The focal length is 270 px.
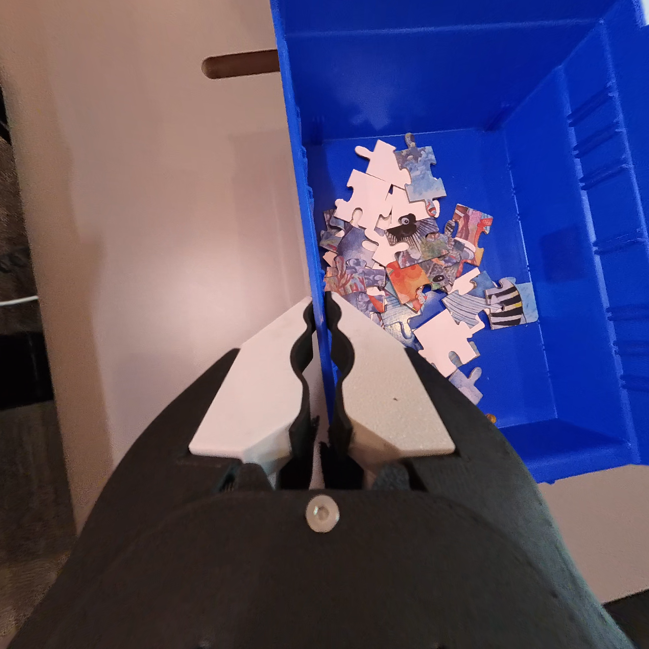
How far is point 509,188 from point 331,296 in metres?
0.217

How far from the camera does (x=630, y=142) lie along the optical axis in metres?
0.161

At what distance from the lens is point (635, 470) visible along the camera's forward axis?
0.239 meters

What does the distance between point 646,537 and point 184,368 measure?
0.417 m

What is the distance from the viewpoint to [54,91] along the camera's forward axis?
215 millimetres

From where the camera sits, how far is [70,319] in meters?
0.207

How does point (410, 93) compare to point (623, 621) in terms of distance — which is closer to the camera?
point (410, 93)

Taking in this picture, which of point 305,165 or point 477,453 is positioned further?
point 305,165

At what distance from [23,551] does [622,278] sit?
1537mm

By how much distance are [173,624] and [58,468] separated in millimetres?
1267

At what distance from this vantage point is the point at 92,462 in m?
0.202

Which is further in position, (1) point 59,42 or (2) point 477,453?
(1) point 59,42

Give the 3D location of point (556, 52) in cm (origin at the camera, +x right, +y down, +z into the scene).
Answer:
(15.3, -18.0, 18.0)

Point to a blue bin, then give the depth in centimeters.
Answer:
[421, 88], 19.2 centimeters

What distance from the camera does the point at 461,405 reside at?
7.4 centimetres

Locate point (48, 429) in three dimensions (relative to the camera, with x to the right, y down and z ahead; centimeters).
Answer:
(-90.2, 34.1, 88.9)

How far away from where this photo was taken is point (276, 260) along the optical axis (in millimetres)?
223

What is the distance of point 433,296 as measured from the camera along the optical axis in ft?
0.735
